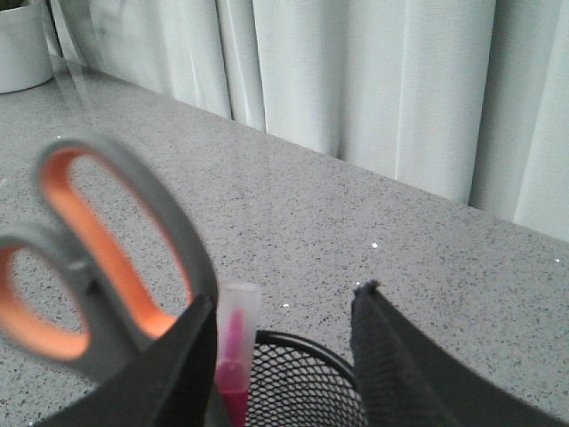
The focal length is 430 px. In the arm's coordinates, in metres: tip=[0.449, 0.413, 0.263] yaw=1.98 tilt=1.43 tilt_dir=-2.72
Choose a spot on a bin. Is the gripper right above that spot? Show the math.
Bin: at (298, 383)
Where the gripper would land: below the picture
Error right in the picture ≈ -0.001 m
Error up in the picture ≈ 0.025 m
Picture right, in the arm's axes = (cos(yaw), sin(yaw)) = (cos(1.98), sin(1.98)) = (-0.398, 0.917)
Picture up, in the arm's axes = (-sin(yaw), cos(yaw)) = (-0.917, -0.398)
Move = error right · picture right + error up · picture up = -0.001 · (-0.398, 0.917) + 0.025 · (-0.917, -0.398) = (-0.023, -0.011) m
Goal = tip + move = (0.449, 0.413) + (-0.023, -0.011) = (0.426, 0.402) m
Distance to move = √((-0.023)² + (-0.011)²) = 0.025 m
Lined up (within 0.02 m)? 0.025 ≥ 0.02, so no
